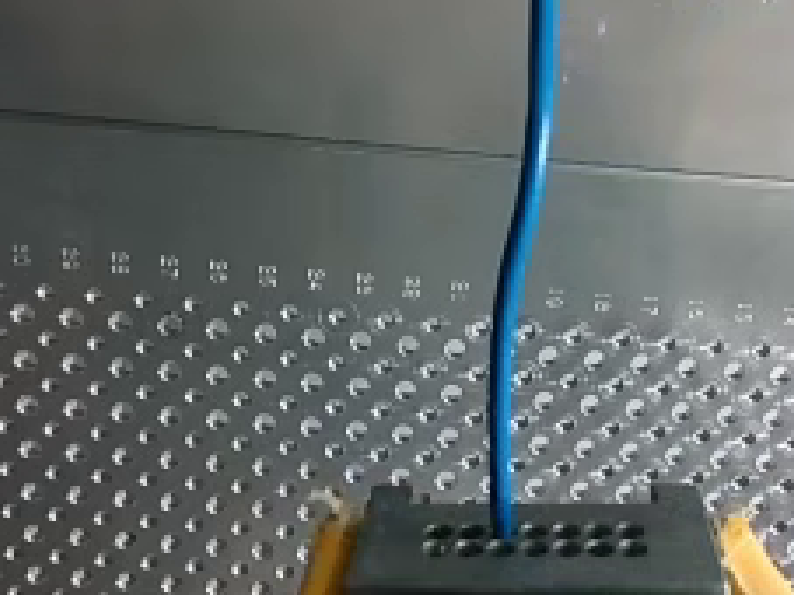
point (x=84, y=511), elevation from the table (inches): 0.0
